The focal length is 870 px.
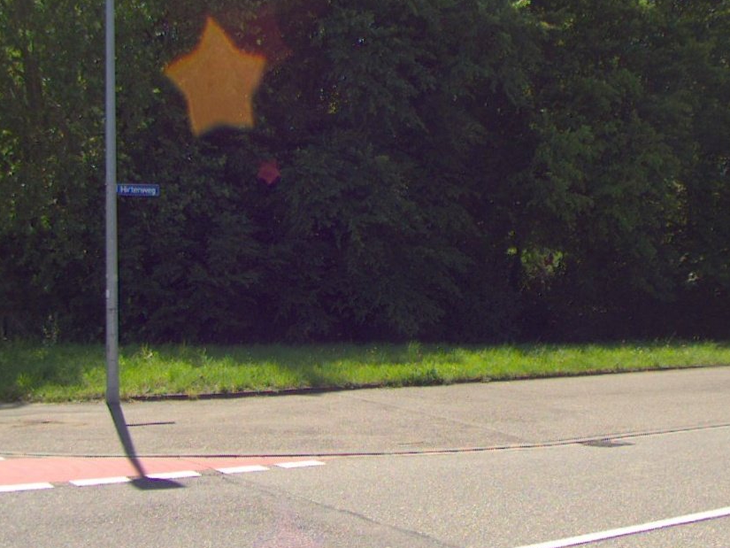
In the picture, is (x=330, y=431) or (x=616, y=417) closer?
(x=330, y=431)

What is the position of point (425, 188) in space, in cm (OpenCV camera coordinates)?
(211, -296, 3200)

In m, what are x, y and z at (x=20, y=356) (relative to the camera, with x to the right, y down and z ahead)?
(-6.43, 1.48, 15.72)

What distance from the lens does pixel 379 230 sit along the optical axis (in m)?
26.4

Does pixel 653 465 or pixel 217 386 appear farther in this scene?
pixel 217 386

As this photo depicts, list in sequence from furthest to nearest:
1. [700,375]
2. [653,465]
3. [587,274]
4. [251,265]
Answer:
[587,274] > [251,265] > [700,375] > [653,465]

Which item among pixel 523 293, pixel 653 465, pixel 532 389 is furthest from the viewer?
pixel 523 293

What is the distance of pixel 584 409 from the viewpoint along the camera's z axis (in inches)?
495

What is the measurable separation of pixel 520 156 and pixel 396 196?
221 inches

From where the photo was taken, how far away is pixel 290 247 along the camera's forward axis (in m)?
24.5

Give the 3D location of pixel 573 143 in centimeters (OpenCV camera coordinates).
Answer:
(604, -365, 2626)

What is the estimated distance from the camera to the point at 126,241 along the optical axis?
83.6 feet

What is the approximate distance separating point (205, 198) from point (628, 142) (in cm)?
1308

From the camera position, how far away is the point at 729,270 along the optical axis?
3036 cm

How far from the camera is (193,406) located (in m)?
11.5

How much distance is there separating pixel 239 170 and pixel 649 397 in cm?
1532

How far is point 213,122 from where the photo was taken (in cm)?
2768

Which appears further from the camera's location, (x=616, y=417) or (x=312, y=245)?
(x=312, y=245)

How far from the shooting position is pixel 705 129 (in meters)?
34.5

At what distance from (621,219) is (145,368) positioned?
666 inches

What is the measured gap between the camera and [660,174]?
28.4 m

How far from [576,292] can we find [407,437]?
24750 mm

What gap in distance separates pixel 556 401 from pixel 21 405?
761cm
